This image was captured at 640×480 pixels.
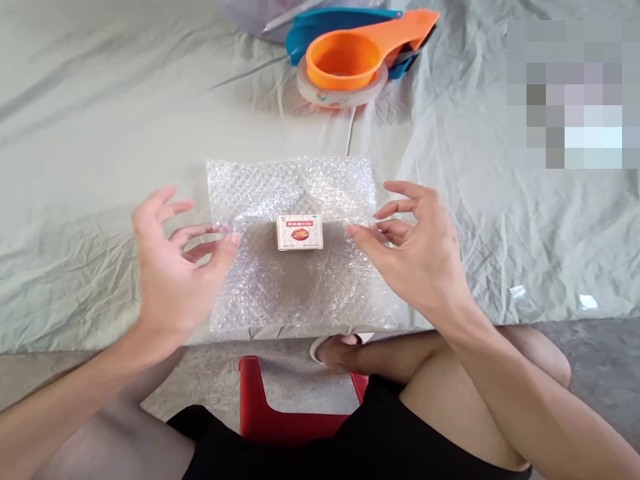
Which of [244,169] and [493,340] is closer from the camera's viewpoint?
[493,340]

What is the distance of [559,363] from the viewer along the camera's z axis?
0.319 m

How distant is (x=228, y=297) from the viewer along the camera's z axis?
23.4 centimetres

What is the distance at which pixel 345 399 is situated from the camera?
0.746 m

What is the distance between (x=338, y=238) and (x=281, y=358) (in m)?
0.676

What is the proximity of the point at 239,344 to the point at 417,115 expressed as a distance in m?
0.828

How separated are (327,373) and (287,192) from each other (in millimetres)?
792

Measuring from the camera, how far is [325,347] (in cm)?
67.9

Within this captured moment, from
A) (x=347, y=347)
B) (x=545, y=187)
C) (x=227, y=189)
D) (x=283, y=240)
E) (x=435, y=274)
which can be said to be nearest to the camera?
(x=435, y=274)

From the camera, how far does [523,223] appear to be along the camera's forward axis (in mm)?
340

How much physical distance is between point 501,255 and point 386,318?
0.180 m

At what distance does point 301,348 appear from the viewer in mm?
736

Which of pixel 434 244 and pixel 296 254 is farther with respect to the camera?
pixel 296 254

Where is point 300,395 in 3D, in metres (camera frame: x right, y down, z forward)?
(-0.065, 0.640, 0.720)

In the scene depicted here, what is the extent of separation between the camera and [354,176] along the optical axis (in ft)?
0.915

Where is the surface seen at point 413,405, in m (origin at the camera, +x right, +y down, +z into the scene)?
(0.128, 0.312, 0.362)

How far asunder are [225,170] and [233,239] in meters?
0.125

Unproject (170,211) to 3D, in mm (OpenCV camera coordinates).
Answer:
(-144, -37, 203)

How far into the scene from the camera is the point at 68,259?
0.707 ft

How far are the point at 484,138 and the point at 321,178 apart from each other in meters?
0.223

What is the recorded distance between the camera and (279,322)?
9.82 inches

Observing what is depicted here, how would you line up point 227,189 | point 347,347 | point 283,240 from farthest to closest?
point 347,347, point 227,189, point 283,240
